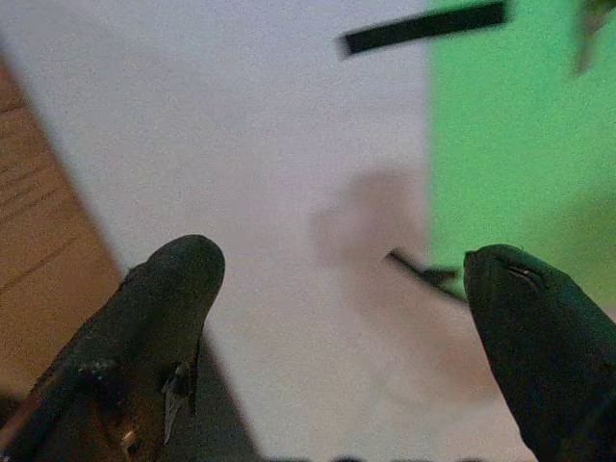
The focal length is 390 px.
(1) What's the depth to the spot at pixel (253, 16) in cm?
Solution: around 29.3 cm
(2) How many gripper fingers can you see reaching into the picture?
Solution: Two gripper fingers are visible.
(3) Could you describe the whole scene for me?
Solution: Two dark gripper fingers reach in from the bottom corners over a blurry, pale surface with a bright green area on the right. A black strip lies near the top and a thin dark object sits between the fingers. A brown, wood-like surface shows along the left edge.
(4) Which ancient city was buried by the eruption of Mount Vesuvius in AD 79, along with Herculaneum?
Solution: Pompeii was buried by that eruption.
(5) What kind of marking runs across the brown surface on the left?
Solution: Thin dark lines, like wood planks
(6) how far away is the spot at pixel (12, 309) from the camera in this shot
In cm, please.
Solution: around 39.2 cm
